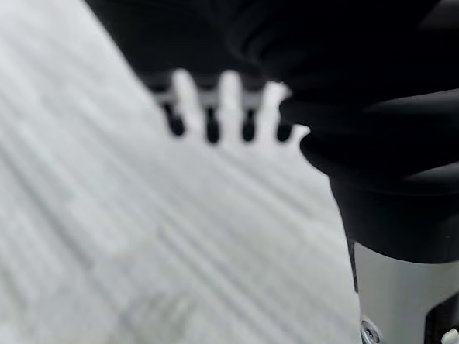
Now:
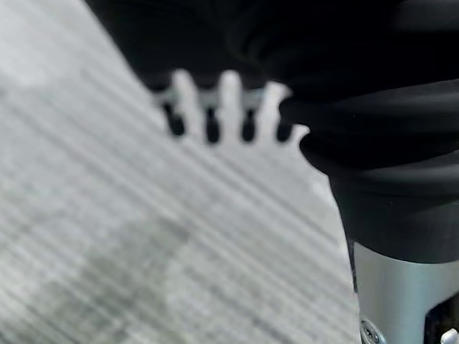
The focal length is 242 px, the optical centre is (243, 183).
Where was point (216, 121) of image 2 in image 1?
on the gripper
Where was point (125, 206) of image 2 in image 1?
out of view
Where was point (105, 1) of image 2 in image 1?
on the gripper
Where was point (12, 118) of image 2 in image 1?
[92, 294]
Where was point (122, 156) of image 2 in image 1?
[182, 339]
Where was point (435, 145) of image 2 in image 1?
on the gripper
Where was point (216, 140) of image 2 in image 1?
on the gripper
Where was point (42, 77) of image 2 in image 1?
[126, 243]
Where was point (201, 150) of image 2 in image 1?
[262, 325]
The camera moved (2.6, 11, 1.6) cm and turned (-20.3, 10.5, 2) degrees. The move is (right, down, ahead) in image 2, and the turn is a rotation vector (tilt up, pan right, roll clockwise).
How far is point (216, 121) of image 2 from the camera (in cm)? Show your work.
Match in image 1: it moves with the camera, so can't triangulate
Depth by eye ≈ 16.6 cm
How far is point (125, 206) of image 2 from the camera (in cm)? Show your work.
Match in image 1: out of view, so can't triangulate
Depth by eye ≈ 26.5 cm
